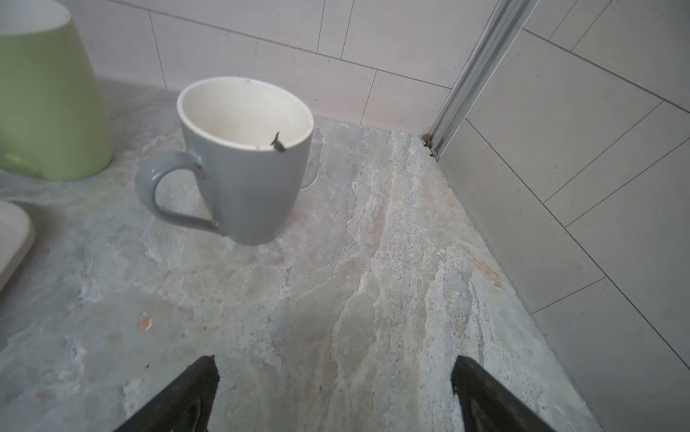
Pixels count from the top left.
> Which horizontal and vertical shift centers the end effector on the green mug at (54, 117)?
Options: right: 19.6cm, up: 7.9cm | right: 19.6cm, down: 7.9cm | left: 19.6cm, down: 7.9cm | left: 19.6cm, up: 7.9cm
left: 19.6cm, up: 7.9cm
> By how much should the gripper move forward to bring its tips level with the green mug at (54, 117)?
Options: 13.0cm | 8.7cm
13.0cm
